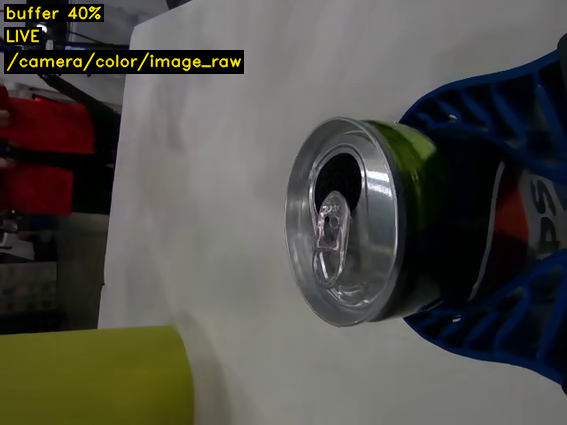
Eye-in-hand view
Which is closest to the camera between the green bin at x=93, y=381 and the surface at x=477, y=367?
surface at x=477, y=367
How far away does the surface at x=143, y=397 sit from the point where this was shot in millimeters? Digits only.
375
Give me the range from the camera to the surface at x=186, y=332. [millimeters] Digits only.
436
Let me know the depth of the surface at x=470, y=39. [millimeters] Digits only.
169
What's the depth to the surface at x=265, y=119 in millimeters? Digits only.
313
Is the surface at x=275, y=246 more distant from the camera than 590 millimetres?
no
